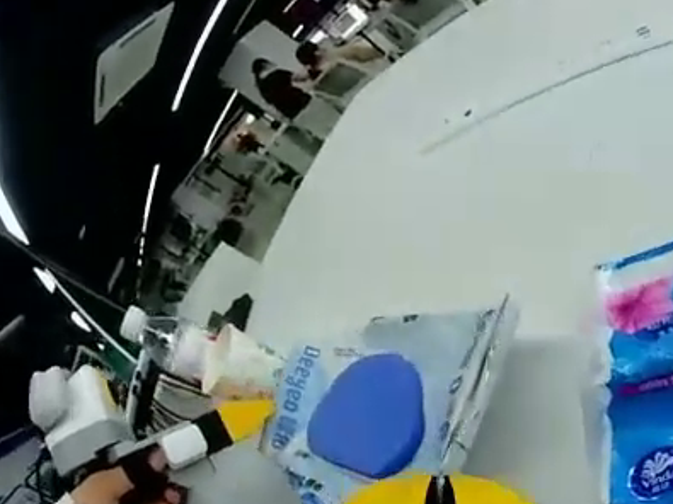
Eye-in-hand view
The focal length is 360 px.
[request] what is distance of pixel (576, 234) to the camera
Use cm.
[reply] 15.4 cm
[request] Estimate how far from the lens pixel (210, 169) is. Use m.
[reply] 5.153 m
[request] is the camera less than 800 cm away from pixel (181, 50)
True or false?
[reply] true
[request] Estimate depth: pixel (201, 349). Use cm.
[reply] 32.6 cm
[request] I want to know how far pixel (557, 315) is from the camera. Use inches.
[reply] 5.5 in
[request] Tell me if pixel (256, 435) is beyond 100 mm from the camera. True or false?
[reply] true
